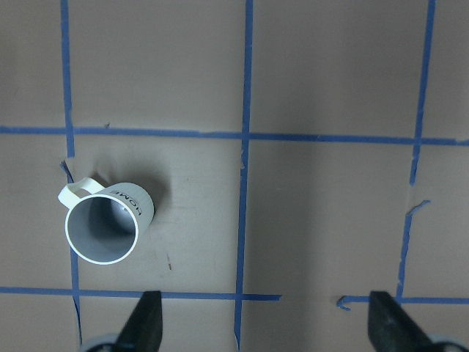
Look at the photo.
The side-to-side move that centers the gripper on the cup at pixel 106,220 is 18 cm left.
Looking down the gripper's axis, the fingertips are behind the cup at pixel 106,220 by 26 cm.
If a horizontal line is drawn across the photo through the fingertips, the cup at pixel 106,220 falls above it.
